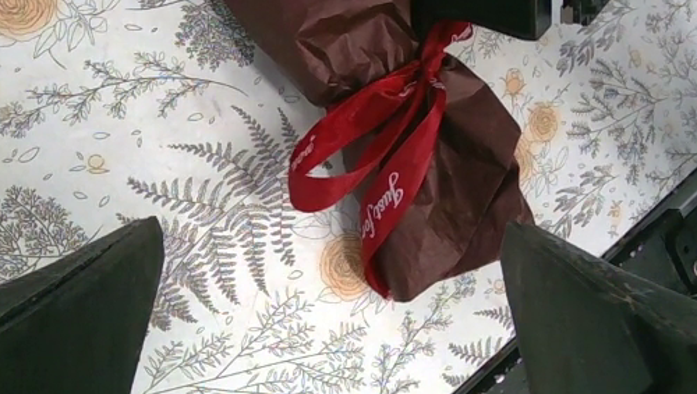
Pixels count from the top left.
The spot at <96, 252> has a depth from the camera of 11.7 cm.
The spot at <469, 119> is at a depth of 35.8 cm.
The spot at <237, 391> sits 34.4 cm from the camera.
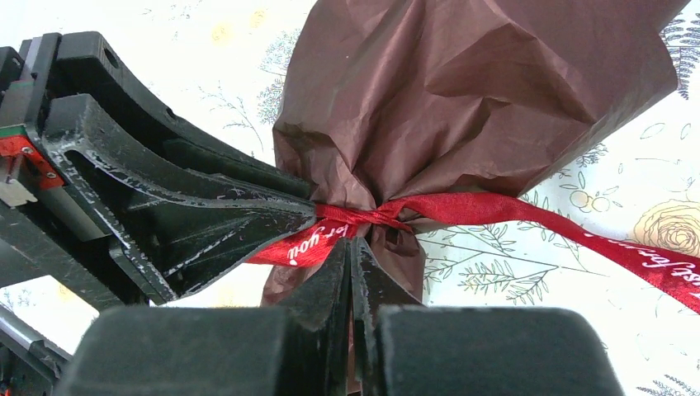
The spot at <529, 64> has a depth from the camera of 15.5 cm.
The spot at <464, 221> is at a depth of 17.6 cm.
The spot at <278, 143> sits 22.0 cm from the camera.
